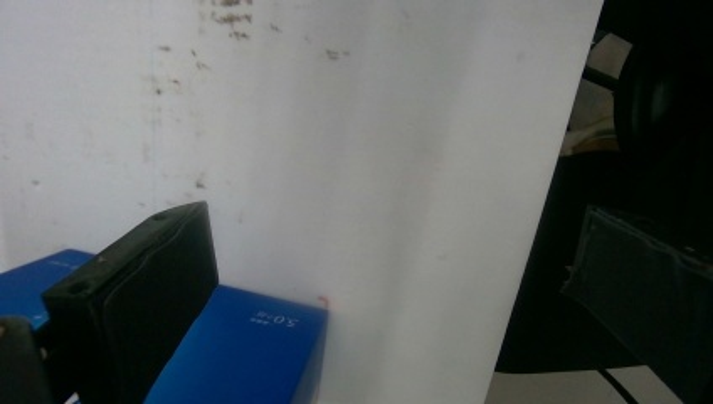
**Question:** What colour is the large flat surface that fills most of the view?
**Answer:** White

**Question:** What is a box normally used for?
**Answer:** A box is normally used for holding, storing or carrying things.

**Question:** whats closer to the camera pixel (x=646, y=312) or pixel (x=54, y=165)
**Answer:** pixel (x=646, y=312)

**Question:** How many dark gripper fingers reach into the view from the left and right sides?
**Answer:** Two

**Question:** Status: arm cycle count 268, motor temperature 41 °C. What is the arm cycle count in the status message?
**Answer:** The arm cycle count is 268.

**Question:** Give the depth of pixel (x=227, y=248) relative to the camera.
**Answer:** 30.0 cm

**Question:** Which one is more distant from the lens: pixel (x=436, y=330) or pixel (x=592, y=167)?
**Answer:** pixel (x=592, y=167)

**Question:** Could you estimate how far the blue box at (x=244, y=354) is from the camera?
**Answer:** 23.7 cm

